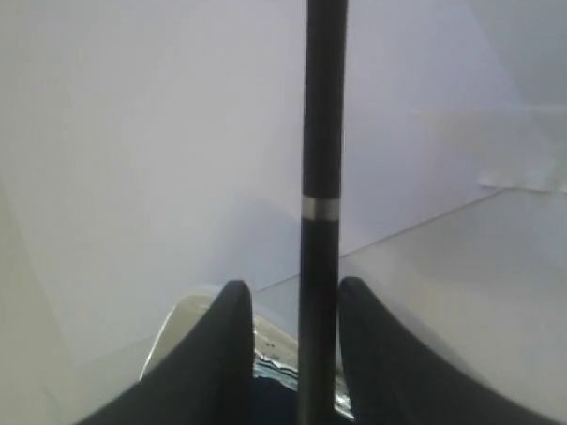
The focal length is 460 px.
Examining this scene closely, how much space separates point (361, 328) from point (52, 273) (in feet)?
0.86

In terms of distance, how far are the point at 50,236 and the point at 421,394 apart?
0.900 ft

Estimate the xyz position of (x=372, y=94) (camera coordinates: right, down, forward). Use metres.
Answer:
(0.027, -0.036, 0.138)

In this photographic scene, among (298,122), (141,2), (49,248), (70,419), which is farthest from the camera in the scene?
(70,419)

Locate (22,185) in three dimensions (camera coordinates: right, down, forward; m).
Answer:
(-0.166, -0.017, 0.298)

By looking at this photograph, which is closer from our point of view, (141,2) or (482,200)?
(482,200)

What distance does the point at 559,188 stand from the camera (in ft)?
0.37

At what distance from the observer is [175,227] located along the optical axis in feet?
0.69

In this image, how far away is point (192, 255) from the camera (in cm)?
20.6

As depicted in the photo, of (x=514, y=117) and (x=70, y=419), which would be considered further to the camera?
(x=70, y=419)

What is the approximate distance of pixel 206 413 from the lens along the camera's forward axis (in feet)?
0.22

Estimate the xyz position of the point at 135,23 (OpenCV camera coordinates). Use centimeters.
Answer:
(-6.4, -8.1, 19.7)

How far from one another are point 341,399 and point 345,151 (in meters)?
0.08

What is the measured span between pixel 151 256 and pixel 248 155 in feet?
0.28

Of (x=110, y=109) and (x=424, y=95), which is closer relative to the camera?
(x=424, y=95)

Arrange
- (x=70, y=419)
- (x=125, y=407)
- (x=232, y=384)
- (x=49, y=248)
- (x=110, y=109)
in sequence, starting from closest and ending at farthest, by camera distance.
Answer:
(x=125, y=407) < (x=232, y=384) < (x=110, y=109) < (x=49, y=248) < (x=70, y=419)

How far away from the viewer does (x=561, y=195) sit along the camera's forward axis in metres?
0.11

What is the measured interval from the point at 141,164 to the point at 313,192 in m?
0.14

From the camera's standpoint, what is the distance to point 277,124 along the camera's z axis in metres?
0.16

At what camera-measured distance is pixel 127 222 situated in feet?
0.76

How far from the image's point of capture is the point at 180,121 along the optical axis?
0.19 metres

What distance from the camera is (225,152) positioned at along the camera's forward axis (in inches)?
7.11

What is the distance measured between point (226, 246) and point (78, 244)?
0.400ft
